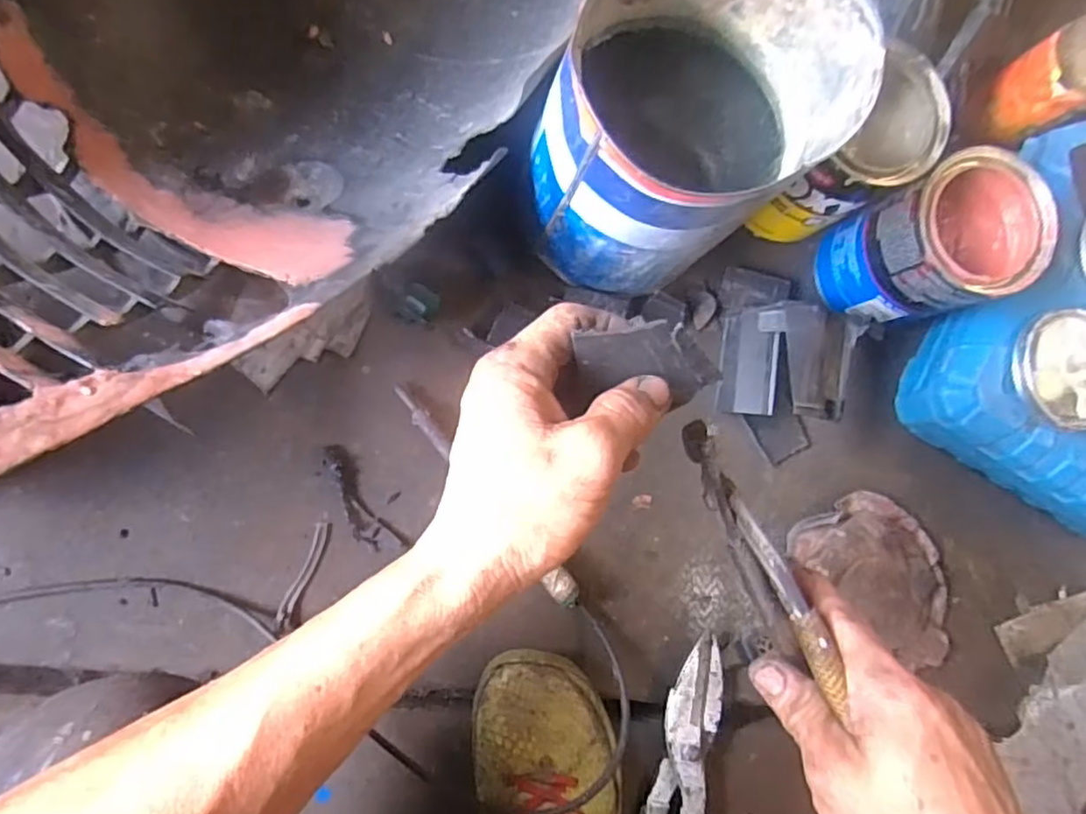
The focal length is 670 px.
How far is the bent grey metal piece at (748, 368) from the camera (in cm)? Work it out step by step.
Edge pixels: (753, 307), (744, 416)
Physical span: about 8.8 cm
Apparent span = sqrt((753 - 744)^2 + (416 - 307)^2) = 109 px
Depth = focal length * physical span / apparent span = 670 * 8.8 / 109 = 54.1 cm
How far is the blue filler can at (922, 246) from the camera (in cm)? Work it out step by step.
Edge pixels: (822, 303), (1050, 189)
Physical span: about 19.4 cm
Apparent span = sqrt((1050 - 822)^2 + (303 - 189)^2) = 255 px
Depth = focal length * physical span / apparent span = 670 * 19.4 / 255 = 51.0 cm
